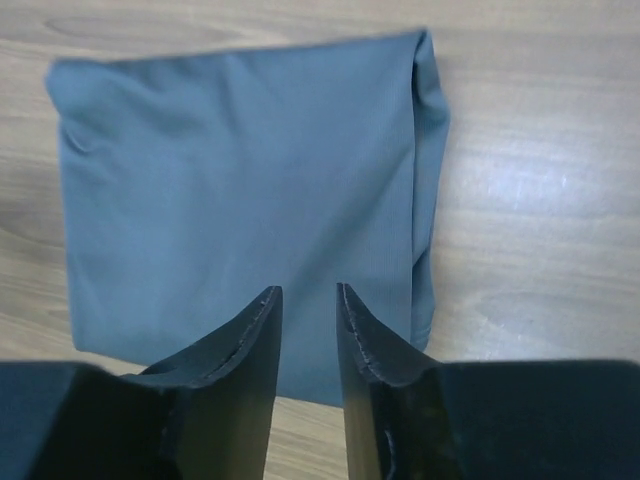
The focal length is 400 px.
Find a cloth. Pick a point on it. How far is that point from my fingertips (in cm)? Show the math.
Where the fingertips would meet: at (308, 294), depth ≈ 14.9 cm
Cloth: at (225, 175), depth ≈ 24.8 cm
Ahead = object depth - fingertip depth = 24.8 - 14.9 = 9.9 cm
Right of the fingertips ≈ -5.5 cm
Down from the fingertips ≈ -6.1 cm
Total distance = √(ahead² + right² + down²) = √(9.9² + (-5.5)² + (-6.1)²) = 12.9 cm
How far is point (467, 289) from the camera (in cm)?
22.8
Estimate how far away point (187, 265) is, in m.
0.257
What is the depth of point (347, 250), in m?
0.240
